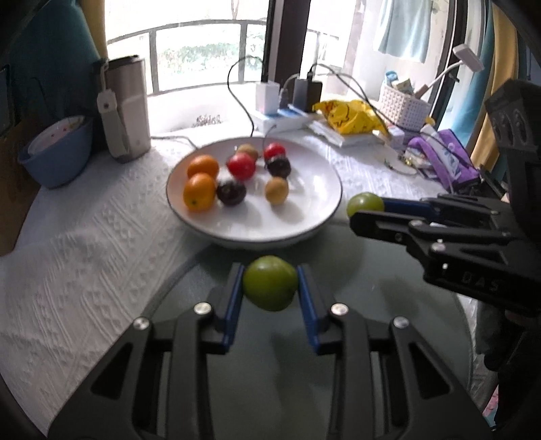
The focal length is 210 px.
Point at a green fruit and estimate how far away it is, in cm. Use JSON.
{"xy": [269, 280], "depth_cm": 10.1}
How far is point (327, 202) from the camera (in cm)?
19.2
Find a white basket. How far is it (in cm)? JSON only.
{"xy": [408, 112], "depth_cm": 31.7}
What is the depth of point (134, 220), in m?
0.185
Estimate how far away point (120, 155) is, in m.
0.229
